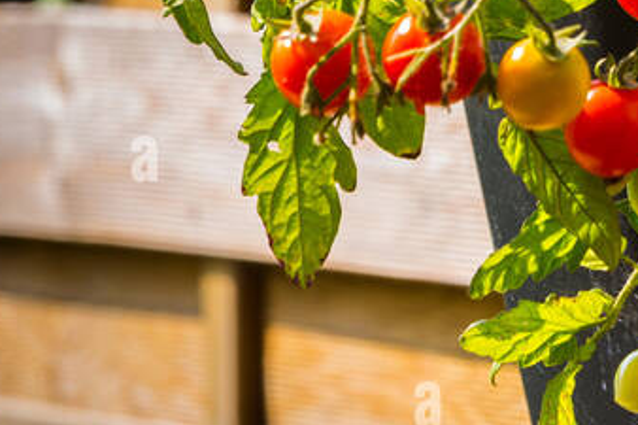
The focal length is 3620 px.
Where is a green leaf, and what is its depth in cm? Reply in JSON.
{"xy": [293, 180], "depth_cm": 95.9}
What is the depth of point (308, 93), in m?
0.946
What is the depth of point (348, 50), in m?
0.948
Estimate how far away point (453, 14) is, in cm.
94.4
